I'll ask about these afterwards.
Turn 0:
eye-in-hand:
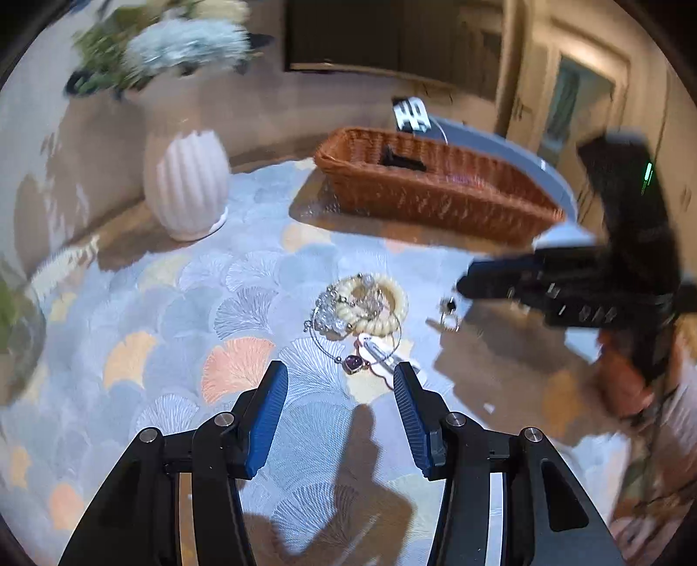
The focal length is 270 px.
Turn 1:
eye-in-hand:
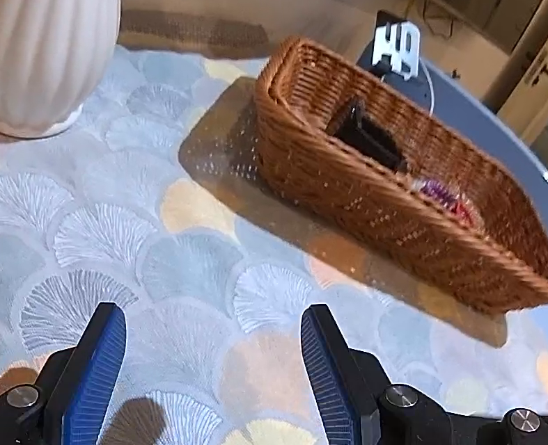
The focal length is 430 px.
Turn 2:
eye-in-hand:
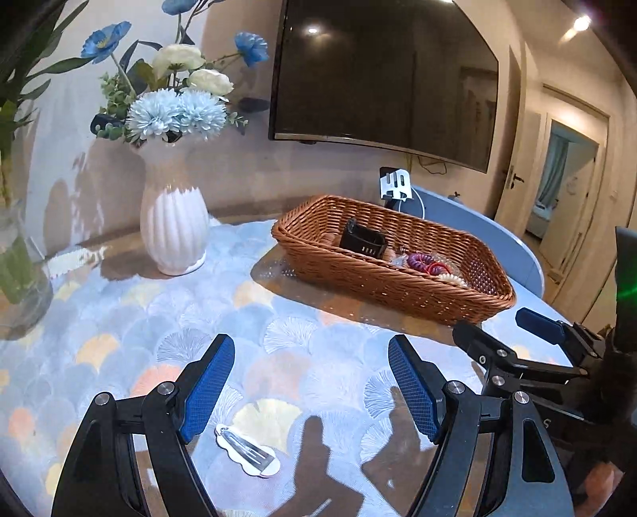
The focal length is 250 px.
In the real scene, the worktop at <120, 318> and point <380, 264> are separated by 29 centimetres, point to point.
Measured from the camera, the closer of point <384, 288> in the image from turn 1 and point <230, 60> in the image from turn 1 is point <384, 288> in the image from turn 1.
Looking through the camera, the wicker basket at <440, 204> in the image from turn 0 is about 25 centimetres away.
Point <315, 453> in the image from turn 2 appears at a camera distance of 14 centimetres.
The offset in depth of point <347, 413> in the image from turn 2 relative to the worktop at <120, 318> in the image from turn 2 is -4 centimetres.
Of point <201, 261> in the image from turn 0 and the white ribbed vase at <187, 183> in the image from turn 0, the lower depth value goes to the white ribbed vase at <187, 183> in the image from turn 0.
